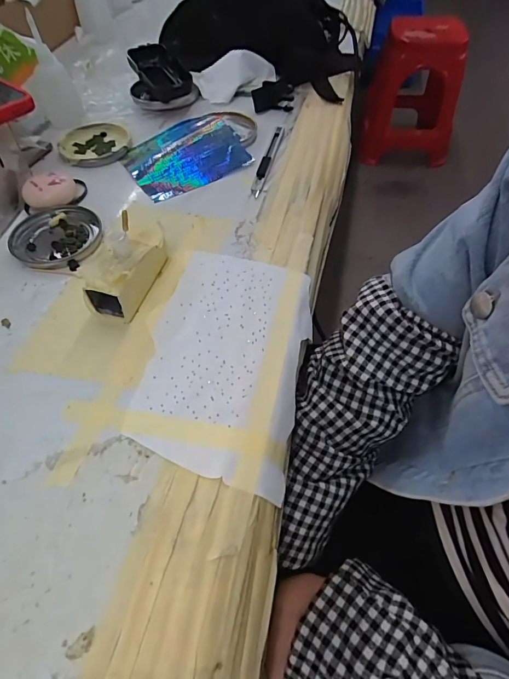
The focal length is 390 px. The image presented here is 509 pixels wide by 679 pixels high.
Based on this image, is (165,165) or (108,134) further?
(108,134)

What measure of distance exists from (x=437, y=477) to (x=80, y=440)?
25.2 centimetres

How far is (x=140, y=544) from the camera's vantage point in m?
0.211

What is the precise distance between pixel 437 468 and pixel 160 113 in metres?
0.508

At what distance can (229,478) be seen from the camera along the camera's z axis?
9.03 inches

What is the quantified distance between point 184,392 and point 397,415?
0.590 ft

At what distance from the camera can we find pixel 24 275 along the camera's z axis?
334mm

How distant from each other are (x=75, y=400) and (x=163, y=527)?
4.23 inches

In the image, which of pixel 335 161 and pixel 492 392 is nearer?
pixel 492 392

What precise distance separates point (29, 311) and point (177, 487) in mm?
193

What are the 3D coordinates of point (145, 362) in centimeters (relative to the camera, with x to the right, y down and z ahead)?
(-7.8, 1.6, 28.3)

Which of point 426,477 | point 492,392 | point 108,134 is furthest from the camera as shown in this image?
point 108,134

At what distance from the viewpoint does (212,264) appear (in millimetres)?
340

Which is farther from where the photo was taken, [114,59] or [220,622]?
[114,59]

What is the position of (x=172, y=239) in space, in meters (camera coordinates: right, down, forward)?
(-0.074, -0.090, 0.357)

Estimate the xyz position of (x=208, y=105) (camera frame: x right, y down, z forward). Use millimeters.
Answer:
(-60, -306, 515)

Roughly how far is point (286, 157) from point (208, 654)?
1.406ft

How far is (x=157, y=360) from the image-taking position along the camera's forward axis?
11.15 inches

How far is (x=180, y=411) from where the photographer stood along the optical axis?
25.9 centimetres

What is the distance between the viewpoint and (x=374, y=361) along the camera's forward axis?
12.40 inches

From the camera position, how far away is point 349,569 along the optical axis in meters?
0.289

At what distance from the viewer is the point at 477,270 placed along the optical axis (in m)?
0.252

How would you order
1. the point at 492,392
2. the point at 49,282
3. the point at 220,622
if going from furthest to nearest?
the point at 49,282, the point at 492,392, the point at 220,622
